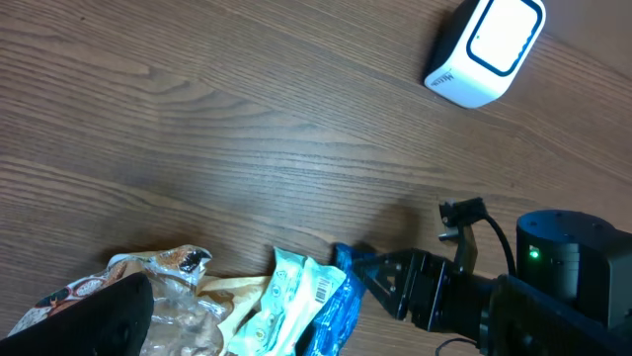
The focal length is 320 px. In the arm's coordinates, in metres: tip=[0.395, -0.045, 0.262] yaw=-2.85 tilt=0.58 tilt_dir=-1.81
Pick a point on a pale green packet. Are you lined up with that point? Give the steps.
Pale green packet: pixel (306, 282)
Spot straight below the gripper: (239, 217)
Gap right in the image ≈ 0.064 m
Gap up in the image ≈ -0.063 m
Image right, in the arm's axes = (cos(yaw), sin(yaw)) = (cos(-2.85), sin(-2.85)) = (-0.958, -0.287)
Image up, in the arm's axes = (-sin(yaw), cos(yaw)) = (0.287, -0.958)
Move = gap right · image right + gap up · image up = 0.064 · (-0.958, -0.287) + (-0.063) · (0.287, -0.958) = (-0.079, 0.042) m
Goal = tip + move = (0.395, -0.045) + (-0.079, 0.042) = (0.316, -0.003) m
Length of the move = √((-0.079)² + 0.042²) = 0.089 m
Lined up (within 0.02 m)? 0.089 ≥ 0.02, so no
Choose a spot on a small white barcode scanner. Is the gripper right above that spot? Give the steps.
Small white barcode scanner: pixel (495, 28)
Spot straight below the gripper: (239, 217)
Gap right in the image ≈ 0.275 m
Gap up in the image ≈ 0.217 m
Image right, in the arm's axes = (cos(yaw), sin(yaw)) = (cos(-2.85), sin(-2.85)) = (-0.958, -0.287)
Image up, in the arm's axes = (-sin(yaw), cos(yaw)) = (0.287, -0.958)
Move = gap right · image right + gap up · image up = 0.275 · (-0.958, -0.287) + 0.217 · (0.287, -0.958) = (-0.201, -0.287) m
Goal = tip + move = (0.395, -0.045) + (-0.201, -0.287) = (0.194, -0.332) m
Length of the move = √((-0.201)² + (-0.287)²) = 0.350 m
Lined up (within 0.02 m)? 0.350 ≥ 0.02, so no
